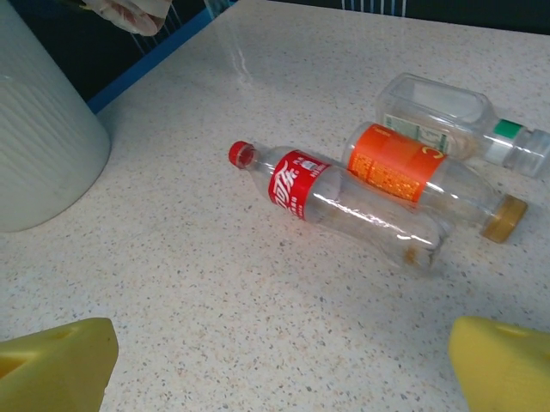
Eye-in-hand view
From the camera's view, to catch the red cap seen at (241, 152) before it topples sideways into the orange-label bottle seen at (388, 160), put the support on its left or right side?

right

Which side of the red cap seen at (241, 152), left or right in the camera view, faces away from the orange-label bottle seen at (388, 160)?

left

